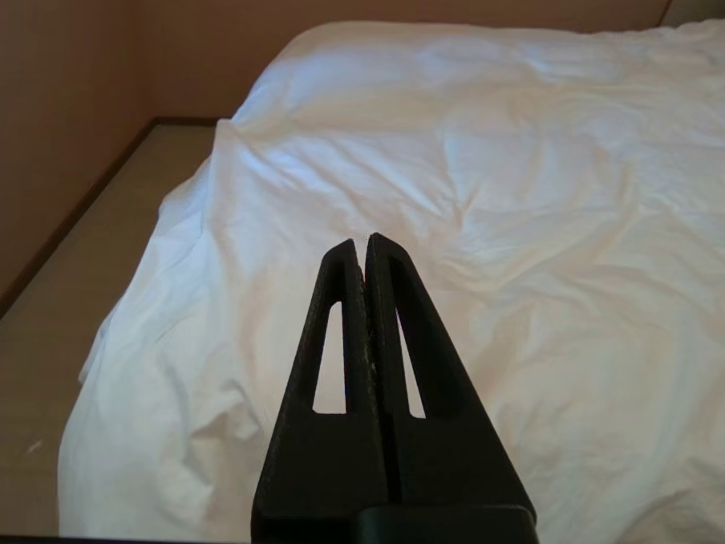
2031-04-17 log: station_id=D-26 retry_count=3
1. What depth does the camera see pixel 658,135 at?
The depth is 1.06 metres.
2. Give me the direct distance from the pale floor @ 2,384 to pixel 127,83.
I get 1.50 metres.
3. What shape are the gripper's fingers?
They are long and taper toward the tips, with an elongated opening in each.
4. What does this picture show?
It shows a black two-fingered gripper held out over a bed covered in rumpled white bedding.
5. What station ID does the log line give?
D-26
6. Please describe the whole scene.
A bed with wrinkled white bedding fills most of the view, with a black gripper reaching in from the bottom. To the left, a strip of brownish floor runs between the bed and a brown wall. The light is dim, with a bluish tint on the far part of the bedding.
7. How far away from the viewer does the pale floor @ 2,384 sit?
I'd estimate 1.18 metres.
